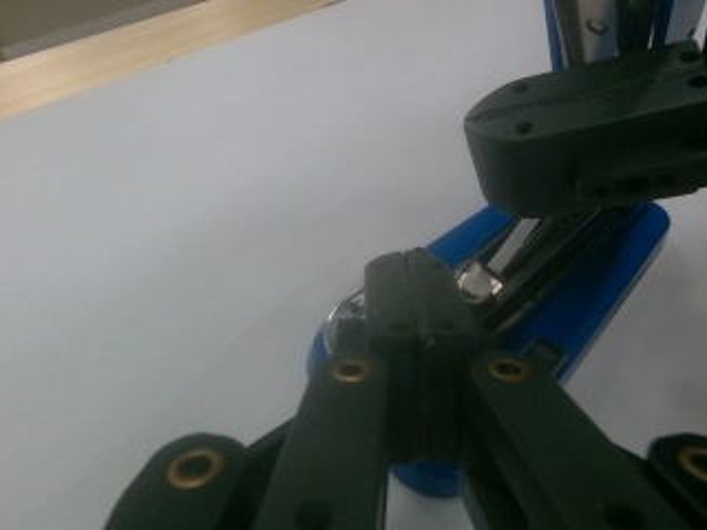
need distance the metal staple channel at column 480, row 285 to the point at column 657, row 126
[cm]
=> around 5.0cm
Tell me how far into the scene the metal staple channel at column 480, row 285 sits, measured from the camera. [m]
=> around 0.114m
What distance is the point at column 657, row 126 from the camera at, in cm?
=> around 7.7cm
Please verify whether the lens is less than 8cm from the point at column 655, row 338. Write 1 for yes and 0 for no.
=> 0
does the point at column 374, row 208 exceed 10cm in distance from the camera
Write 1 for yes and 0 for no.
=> 1
